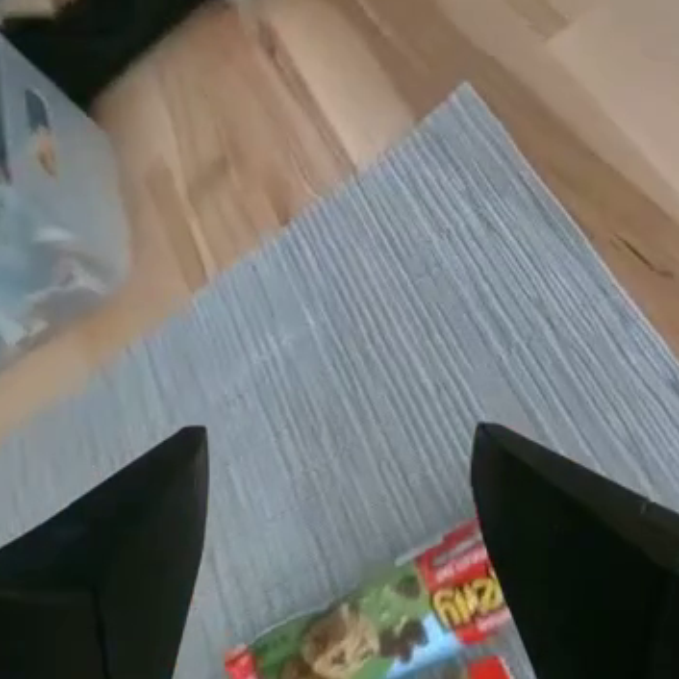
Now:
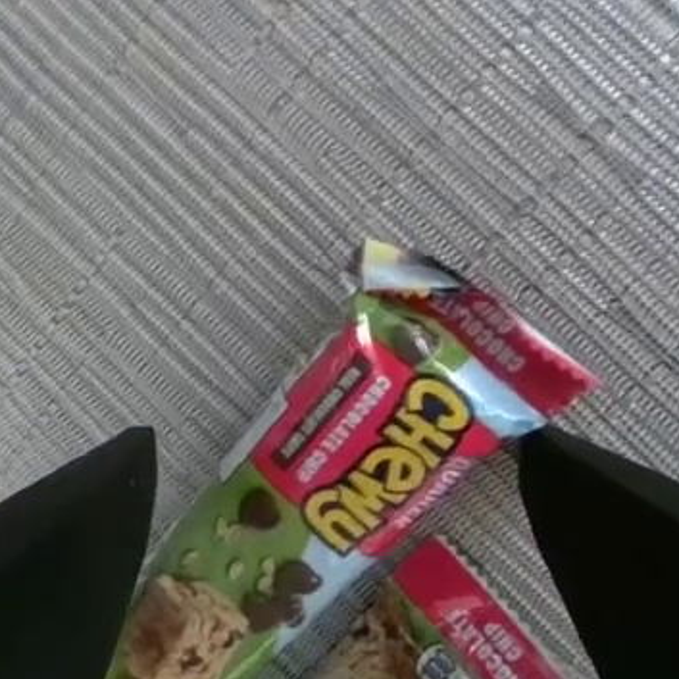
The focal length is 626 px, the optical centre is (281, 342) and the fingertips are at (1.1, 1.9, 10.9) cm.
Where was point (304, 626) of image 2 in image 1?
[408, 668]
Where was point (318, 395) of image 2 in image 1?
[459, 541]
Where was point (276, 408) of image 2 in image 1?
[433, 541]
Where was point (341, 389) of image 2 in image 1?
[471, 542]
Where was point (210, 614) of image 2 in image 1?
[361, 634]
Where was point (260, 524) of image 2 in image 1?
[407, 595]
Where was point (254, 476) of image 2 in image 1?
[413, 569]
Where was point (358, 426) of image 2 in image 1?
[476, 563]
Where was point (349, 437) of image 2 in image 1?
[470, 567]
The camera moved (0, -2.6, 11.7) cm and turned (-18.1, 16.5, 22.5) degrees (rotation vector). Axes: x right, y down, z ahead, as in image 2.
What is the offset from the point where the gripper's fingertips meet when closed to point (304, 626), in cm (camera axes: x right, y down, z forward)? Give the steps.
Same point in image 1: (408, 668)
Lens distortion: small
With the camera's turn undone = (408, 668) rotated by (18.1, -16.5, -22.5) degrees = (291, 413)
Parallax in y = 413 − 626 = -213 px
Pixels from centre = 413 − 342 = 71 px
Depth = (focal length × move down − pixels from centre × move ahead) / parallax = (626 × (-2.6) − 71 × 11.7) / (-213) = (-1627.6 − 830.7) / (-213) = -2458.3 / (-213) = 11.5 cm
Right of the camera = (x − centre x) × depth / focal length = (304 − 281) × 11.5 / 626 = 0.4 cm
Down from the camera = (y − centre y) × depth / focal length = (626 − 342) × 11.5 / 626 = 5.2 cm
From the fingertips = (right, down, depth) − fingertips = (0.4, 5.2, 11.5) − (1.1, 1.9, 10.9) = (-0.7, 3.3, 0.6) cm
Would the fingertips close on that exact spot? no
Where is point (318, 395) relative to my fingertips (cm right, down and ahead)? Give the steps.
Same point in image 1: (459, 541)
Lens distortion: small
With the camera's turn undone = (459, 541) rotated by (18.1, -16.5, -22.5) degrees = (294, 294)
Parallax in y = 294 − 395 = -101 px
Pixels from centre = 294 − 342 = -48 px
Depth = (focal length × move down − pixels from centre × move ahead) / parallax = (626 × (-2.6) − (-48) × 11.7) / (-101) = (-1627.6 − (-561.6)) / (-101) = -1066 / (-101) = 10.6 cm
Right of the camera = (x − centre x) × depth / focal length = (318 − 281) × 10.6 / 626 = 0.6 cm
Down from the camera = (y − centre y) × depth / focal length = (395 − 342) × 10.6 / 626 = 0.9 cm
From the fingertips = (right, down, depth) − fingertips = (0.6, 0.9, 10.6) − (1.1, 1.9, 10.9) = (-0.5, -1.0, -0.3) cm
Would the fingertips close on that exact spot? maybe
